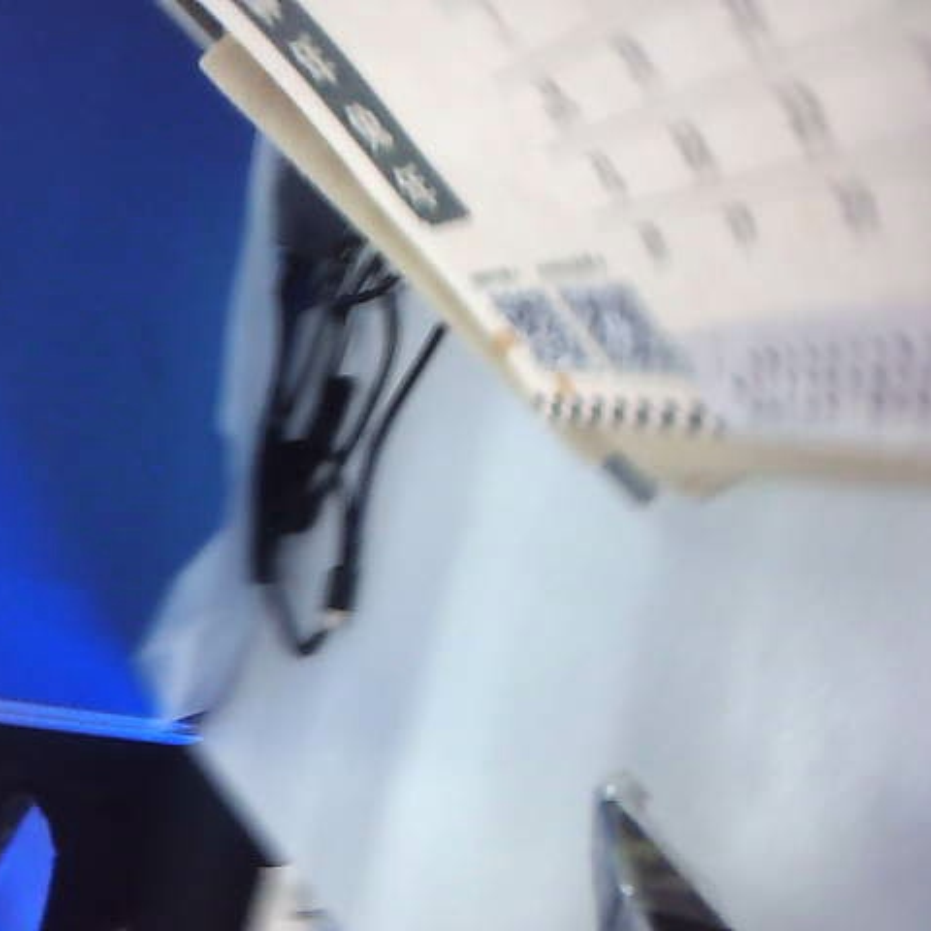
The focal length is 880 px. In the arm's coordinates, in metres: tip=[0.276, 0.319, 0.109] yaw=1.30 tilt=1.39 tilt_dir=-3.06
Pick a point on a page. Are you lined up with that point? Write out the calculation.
Page: pixel (739, 216)
Going straight down, the gripper lands at: (883, 896)
Offset right in the picture: about 0.053 m (measured parallel to the ground, though from here the point appears left of the landing spot)
Offset up in the picture: about 0.052 m
Picture right, in the arm's axes = (cos(yaw), sin(yaw)) = (cos(1.30), sin(1.30)) = (0.267, 0.964)
Picture up, in the arm's axes = (-sin(yaw), cos(yaw)) = (-0.964, 0.267)
Move = offset right * picture right + offset up * picture up = 0.053 * (0.267, 0.964) + 0.052 * (-0.964, 0.267) = (-0.036, 0.065) m
Target = tip + move = (0.276, 0.319) + (-0.036, 0.065) = (0.240, 0.384) m
Length of the move = sqrt((-0.036)^2 + 0.065^2) = 0.074 m
Lined up (within 0.02 m)? 0.074 >= 0.02, so no
